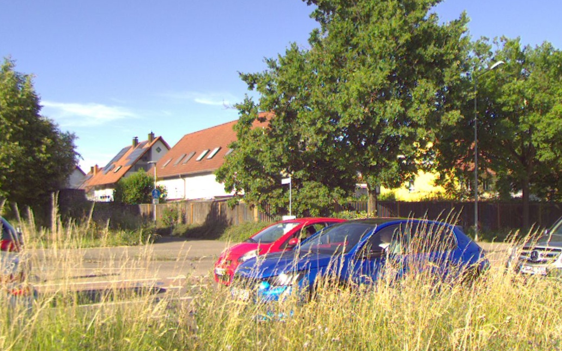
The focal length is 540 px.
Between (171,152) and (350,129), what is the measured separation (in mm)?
43047

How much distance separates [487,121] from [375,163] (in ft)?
28.4

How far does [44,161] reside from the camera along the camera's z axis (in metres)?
22.3

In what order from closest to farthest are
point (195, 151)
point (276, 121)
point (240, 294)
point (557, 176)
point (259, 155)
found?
1. point (240, 294)
2. point (276, 121)
3. point (259, 155)
4. point (557, 176)
5. point (195, 151)

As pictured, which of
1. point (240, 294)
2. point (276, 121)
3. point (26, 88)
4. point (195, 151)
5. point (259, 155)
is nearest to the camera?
point (240, 294)

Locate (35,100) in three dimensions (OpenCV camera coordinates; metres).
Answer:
(-10.55, -3.07, 23.27)

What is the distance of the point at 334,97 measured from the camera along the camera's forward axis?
2224 centimetres

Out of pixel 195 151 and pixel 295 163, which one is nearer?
pixel 295 163

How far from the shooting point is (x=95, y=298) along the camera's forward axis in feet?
30.3

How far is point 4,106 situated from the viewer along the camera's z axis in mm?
21468

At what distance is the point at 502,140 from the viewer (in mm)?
31418

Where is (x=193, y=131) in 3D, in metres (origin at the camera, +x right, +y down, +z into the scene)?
(-10.66, -5.13, 65.67)

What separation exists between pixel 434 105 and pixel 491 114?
336 inches

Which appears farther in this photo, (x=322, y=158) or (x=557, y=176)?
(x=557, y=176)

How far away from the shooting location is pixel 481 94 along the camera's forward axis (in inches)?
1136

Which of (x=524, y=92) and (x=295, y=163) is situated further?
(x=295, y=163)

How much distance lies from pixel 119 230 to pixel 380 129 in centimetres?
1207

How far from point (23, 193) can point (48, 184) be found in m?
1.35

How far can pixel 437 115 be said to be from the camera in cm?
2220

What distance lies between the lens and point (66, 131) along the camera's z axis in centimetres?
5687

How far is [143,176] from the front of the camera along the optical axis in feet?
153

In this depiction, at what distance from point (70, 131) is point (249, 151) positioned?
3525 cm

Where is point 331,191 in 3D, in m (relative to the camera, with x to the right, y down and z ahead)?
(2.53, 0.80, 26.91)
